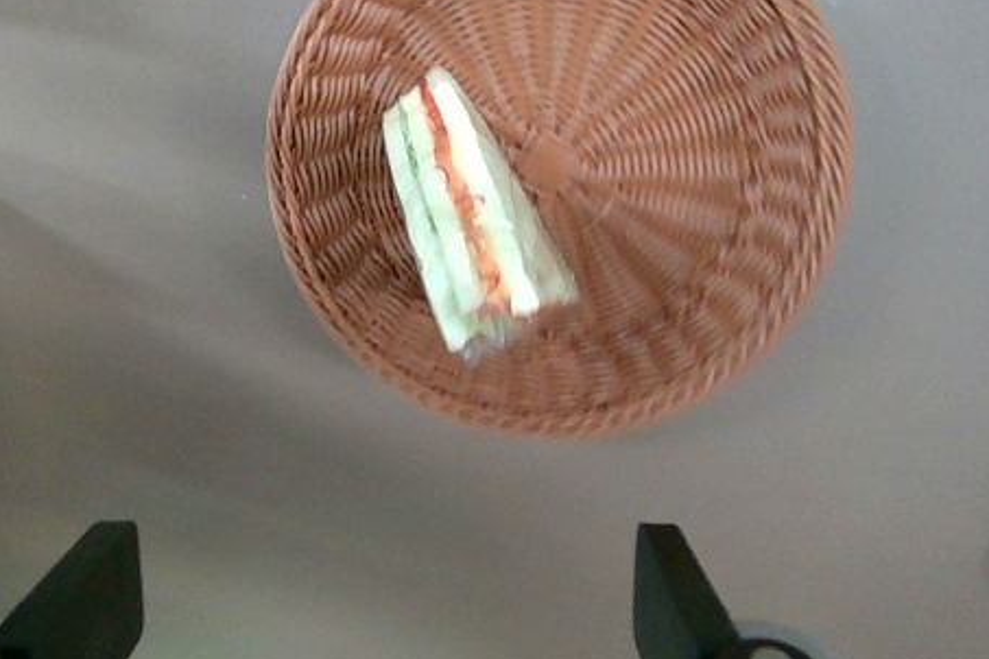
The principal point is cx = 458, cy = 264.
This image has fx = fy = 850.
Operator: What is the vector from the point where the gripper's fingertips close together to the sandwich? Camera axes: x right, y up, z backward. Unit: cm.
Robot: 2.8, 5.0, -22.0
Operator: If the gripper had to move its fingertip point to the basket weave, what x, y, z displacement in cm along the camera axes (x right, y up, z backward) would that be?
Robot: 11.3, 15.9, -28.3
